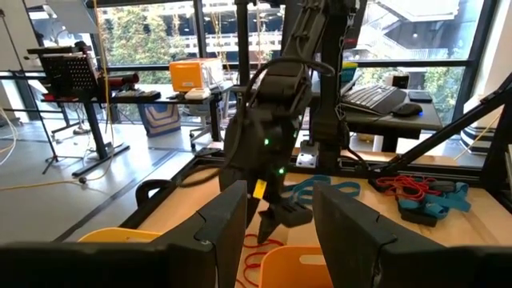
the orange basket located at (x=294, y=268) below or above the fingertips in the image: below
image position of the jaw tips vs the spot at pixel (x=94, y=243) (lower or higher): higher
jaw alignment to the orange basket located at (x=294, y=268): 3.5 cm to the right, then 20.6 cm down
